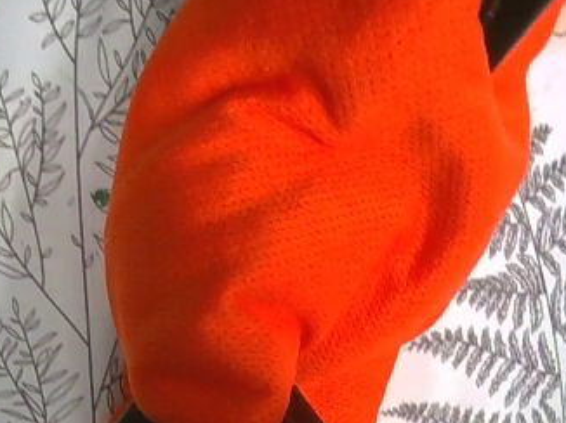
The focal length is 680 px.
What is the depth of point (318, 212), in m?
0.108
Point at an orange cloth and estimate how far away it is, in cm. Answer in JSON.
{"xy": [325, 144], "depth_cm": 10.9}
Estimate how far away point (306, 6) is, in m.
0.105
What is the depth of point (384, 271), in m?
0.119
